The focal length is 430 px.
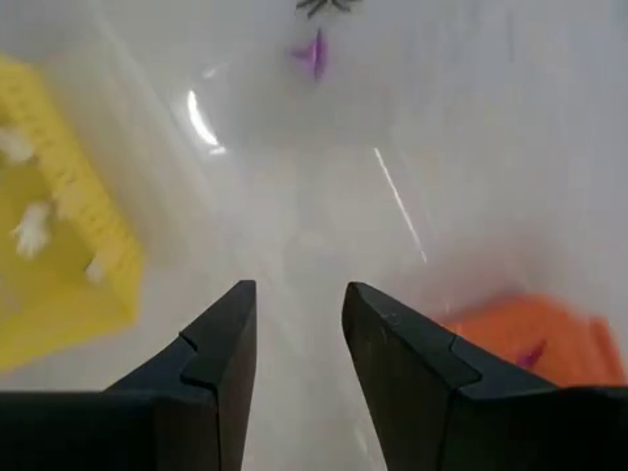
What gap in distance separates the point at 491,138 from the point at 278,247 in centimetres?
13.5

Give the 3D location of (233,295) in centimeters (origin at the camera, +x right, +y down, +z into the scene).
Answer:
(-1.8, 1.3, 9.4)

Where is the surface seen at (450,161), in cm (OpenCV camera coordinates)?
(7.6, -4.1, 24.5)

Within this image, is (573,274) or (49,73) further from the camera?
(573,274)

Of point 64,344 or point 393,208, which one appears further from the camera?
point 393,208

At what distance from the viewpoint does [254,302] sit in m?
0.09

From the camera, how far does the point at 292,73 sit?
22.4cm

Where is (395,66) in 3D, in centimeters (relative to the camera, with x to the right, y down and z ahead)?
(4.2, -8.8, 22.5)

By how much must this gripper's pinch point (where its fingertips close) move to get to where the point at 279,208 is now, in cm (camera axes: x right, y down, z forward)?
(-2.1, -3.4, 14.1)

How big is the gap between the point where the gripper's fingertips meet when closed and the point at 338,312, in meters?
0.17

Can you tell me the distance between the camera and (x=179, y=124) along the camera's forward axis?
0.23m

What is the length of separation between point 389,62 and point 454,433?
20.1 centimetres

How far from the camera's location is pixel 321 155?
24.0 cm

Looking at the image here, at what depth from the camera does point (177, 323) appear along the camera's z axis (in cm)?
27.7

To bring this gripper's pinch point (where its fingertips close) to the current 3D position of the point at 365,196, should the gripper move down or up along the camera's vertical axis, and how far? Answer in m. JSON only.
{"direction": "up", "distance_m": 0.040}

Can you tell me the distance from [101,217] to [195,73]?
91mm

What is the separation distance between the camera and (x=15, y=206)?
0.24 meters

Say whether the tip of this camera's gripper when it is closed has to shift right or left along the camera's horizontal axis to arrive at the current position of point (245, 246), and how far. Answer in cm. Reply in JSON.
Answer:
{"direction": "left", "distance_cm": 4.2}

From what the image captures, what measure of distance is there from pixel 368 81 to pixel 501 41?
0.07 meters

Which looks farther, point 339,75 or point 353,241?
point 353,241

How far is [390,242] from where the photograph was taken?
0.26 metres

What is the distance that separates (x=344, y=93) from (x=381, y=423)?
181 mm

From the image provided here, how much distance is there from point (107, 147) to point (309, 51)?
12.4 centimetres

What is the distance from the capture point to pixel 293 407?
30.7cm

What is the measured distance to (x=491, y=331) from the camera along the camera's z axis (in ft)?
0.89
